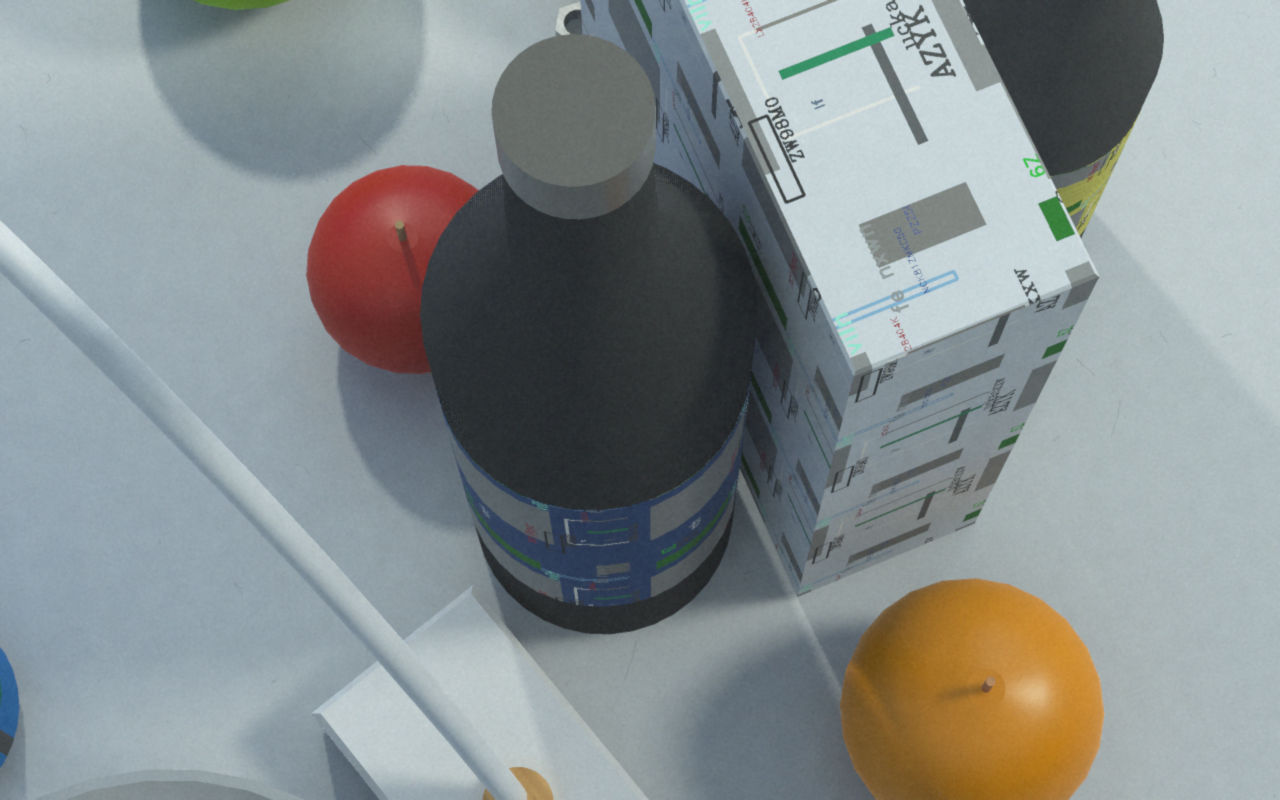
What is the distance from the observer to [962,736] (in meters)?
0.677

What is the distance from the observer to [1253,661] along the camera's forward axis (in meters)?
0.747

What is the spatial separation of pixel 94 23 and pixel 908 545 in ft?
0.983

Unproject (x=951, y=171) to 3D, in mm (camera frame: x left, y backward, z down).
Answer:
(-66, -552, -49)

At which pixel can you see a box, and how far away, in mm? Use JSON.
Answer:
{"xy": [867, 254], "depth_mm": 547}

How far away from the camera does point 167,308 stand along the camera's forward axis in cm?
77.9

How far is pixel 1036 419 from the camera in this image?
0.768 m

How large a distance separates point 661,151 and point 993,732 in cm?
17.5

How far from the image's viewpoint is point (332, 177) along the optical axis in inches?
31.14

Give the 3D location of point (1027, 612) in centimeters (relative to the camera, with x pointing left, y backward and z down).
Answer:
(-10.4, -69.4, 5.7)

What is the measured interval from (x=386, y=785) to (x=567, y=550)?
0.107 meters

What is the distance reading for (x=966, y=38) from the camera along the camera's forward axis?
56.0 centimetres

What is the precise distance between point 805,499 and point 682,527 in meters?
0.035

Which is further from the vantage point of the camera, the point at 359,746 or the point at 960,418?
the point at 359,746

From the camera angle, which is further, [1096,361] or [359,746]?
[1096,361]

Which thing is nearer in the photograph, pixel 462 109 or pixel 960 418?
pixel 960 418

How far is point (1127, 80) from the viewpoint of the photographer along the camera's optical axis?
25.05 inches

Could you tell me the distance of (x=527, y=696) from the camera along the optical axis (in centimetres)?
72.0
